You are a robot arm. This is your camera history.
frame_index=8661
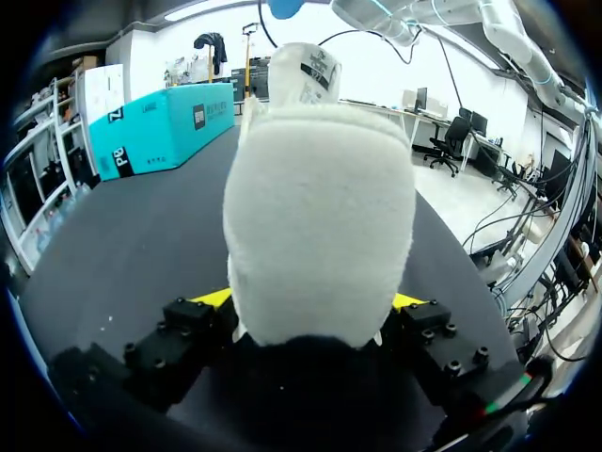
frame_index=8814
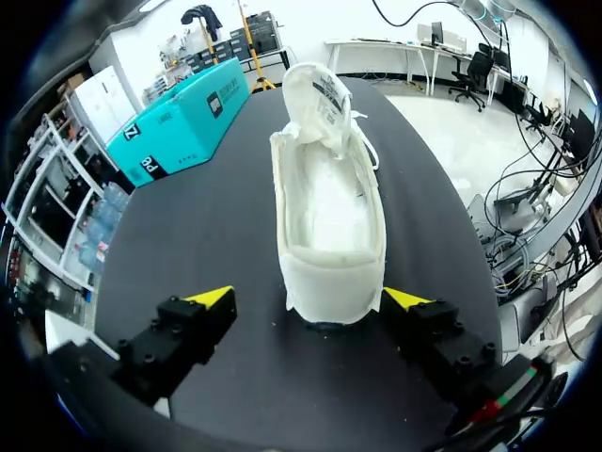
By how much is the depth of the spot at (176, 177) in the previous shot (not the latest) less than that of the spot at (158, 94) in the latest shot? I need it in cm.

174.2 cm

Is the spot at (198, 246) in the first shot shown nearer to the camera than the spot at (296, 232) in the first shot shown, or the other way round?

the spot at (296, 232) in the first shot shown

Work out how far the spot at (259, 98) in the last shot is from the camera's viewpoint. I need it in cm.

53.1 cm

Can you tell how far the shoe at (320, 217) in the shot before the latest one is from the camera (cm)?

4.9 cm

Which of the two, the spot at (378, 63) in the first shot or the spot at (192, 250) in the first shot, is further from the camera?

the spot at (378, 63) in the first shot

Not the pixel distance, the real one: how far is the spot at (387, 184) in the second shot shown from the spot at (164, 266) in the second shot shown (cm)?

34.4 cm

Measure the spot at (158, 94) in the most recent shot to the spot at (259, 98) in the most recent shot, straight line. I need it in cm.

314.7 cm

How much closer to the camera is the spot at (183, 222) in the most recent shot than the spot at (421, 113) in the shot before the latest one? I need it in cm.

218.5 cm

